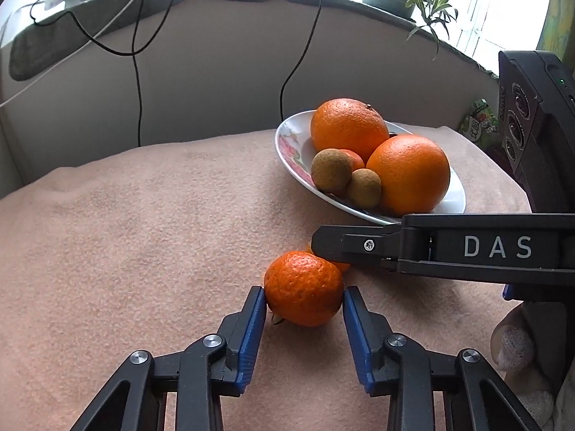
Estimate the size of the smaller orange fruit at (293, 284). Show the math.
True span ~ 3.8 cm
Edge pixels: (266, 272), (340, 305)
Span in the image = sqrt((340 - 266)**2 + (305 - 272)**2) = 81 px
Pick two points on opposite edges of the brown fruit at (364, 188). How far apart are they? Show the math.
True span ~ 2.3 cm
Edge pixels: (347, 185), (381, 192)
Span in the image = sqrt((381 - 347)**2 + (192 - 185)**2) = 35 px
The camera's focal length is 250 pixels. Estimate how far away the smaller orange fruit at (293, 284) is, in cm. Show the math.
Distance = focal length * true span / span in the image = 250 * 3.8 / 81 = 11.7 cm
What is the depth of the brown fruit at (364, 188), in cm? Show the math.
Distance = focal length * true span / span in the image = 250 * 2.3 / 35 = 16.4 cm
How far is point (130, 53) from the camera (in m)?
0.183
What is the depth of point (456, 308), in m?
0.145
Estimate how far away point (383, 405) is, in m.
0.099
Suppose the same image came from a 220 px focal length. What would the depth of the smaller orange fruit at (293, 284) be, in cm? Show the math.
Distance = focal length * true span / span in the image = 220 * 3.8 / 81 = 10.3 cm
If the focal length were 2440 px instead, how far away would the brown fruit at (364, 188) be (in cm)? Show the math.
Distance = focal length * true span / span in the image = 2440 * 2.3 / 35 = 160.3 cm
